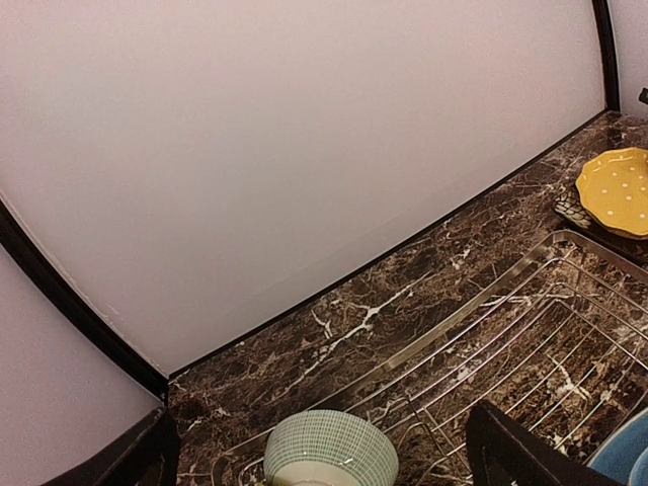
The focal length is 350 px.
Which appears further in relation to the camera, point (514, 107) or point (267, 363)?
point (514, 107)

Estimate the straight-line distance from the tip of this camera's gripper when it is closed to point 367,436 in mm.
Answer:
162

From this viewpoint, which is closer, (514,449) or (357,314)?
(514,449)

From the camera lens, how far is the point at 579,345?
0.29 metres

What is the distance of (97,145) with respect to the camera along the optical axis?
37.9 centimetres

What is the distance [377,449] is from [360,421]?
0.082ft

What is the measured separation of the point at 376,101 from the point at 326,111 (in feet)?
0.25

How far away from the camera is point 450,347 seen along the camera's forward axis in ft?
1.21

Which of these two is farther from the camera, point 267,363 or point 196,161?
point 267,363

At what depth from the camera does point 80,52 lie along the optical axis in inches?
12.57

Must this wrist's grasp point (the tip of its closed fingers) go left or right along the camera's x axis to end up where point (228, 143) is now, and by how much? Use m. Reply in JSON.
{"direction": "left", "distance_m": 0.117}

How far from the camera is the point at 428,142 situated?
514mm

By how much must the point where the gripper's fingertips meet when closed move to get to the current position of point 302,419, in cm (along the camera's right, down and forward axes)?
(-1.3, 7.9, 14.9)

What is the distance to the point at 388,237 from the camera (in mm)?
568

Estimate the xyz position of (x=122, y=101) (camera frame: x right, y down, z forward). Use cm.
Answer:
(-24.4, -17.9, 36.6)

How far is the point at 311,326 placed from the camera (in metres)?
0.50

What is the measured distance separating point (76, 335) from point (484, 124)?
753 millimetres

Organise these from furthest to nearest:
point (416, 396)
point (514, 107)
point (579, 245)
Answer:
point (514, 107)
point (579, 245)
point (416, 396)

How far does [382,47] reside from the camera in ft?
1.41

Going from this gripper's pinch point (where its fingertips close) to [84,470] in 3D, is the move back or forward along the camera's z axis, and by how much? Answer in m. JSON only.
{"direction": "back", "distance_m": 0.039}

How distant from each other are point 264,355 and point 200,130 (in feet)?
1.07

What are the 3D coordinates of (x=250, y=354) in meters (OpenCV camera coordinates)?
(-0.098, 0.167, 0.500)

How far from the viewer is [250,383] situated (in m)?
0.46

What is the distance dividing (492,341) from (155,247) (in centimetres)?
45.7

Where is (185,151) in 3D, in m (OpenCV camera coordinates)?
(-0.169, -0.121, 0.420)

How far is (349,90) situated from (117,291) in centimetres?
45.1

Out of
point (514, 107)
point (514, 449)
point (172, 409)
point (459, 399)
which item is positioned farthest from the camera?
point (514, 107)
